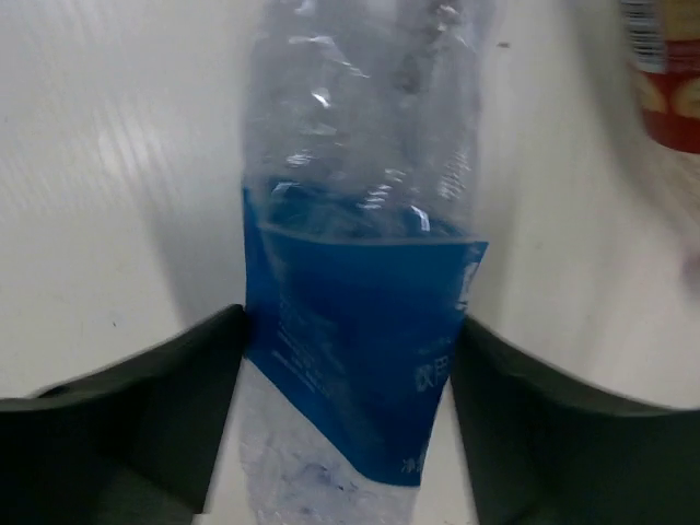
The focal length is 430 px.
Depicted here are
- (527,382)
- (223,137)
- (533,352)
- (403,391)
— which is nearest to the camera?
(527,382)

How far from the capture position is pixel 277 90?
0.123 metres

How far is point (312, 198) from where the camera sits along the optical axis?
12.8 cm

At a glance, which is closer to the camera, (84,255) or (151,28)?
(151,28)

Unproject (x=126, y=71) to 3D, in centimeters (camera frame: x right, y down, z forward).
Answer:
(-6.5, -5.2, 11.8)

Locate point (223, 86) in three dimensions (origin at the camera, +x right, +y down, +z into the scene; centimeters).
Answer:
(-3.9, -4.9, 12.2)

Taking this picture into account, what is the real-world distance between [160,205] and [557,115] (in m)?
0.129

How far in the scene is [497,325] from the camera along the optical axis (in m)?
0.174

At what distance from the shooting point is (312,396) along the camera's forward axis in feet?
0.403

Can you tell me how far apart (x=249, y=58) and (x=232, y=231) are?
0.182 ft

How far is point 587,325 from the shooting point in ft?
0.580

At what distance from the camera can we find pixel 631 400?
7.0 cm

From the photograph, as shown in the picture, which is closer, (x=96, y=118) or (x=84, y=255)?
(x=96, y=118)

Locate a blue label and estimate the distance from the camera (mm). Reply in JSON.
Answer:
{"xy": [361, 328], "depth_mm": 104}

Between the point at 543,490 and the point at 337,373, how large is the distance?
0.194 ft

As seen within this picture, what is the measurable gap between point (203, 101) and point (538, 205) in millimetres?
112

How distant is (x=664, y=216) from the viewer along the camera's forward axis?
0.495ft

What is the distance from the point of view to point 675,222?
0.152m

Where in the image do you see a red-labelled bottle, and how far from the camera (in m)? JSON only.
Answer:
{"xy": [665, 77], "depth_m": 0.098}
